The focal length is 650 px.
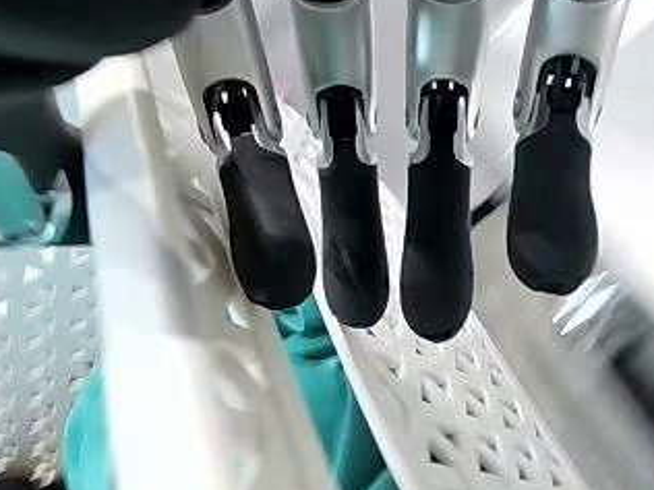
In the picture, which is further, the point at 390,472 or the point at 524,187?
the point at 390,472

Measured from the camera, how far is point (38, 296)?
24.6 centimetres

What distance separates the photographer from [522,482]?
16.0 cm

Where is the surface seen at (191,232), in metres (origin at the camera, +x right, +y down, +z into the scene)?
(-0.021, -0.002, 0.103)

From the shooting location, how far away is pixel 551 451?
188 millimetres

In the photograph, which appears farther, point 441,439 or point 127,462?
point 441,439

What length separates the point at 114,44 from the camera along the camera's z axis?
2.65 inches

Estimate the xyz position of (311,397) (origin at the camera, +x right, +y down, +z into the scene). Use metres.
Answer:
(-0.004, 0.035, 0.149)

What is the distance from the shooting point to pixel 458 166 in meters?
0.117

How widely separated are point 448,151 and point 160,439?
0.068 m

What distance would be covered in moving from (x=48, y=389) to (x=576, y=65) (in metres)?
0.235

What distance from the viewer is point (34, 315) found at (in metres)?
0.248

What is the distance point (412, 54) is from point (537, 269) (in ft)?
0.152

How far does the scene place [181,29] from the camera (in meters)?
0.071

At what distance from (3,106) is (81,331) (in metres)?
0.198

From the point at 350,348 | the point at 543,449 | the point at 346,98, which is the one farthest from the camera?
the point at 543,449

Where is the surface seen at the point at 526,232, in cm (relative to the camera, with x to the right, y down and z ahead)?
(3.1, -0.2, 9.8)

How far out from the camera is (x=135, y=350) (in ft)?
0.298

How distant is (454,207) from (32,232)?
6.7 cm

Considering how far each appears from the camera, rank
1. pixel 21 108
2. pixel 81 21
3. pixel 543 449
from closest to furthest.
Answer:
pixel 81 21 < pixel 21 108 < pixel 543 449

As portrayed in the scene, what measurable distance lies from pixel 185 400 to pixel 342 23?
2.47 inches

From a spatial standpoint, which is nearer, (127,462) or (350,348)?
(127,462)

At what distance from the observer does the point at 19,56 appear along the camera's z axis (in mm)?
65
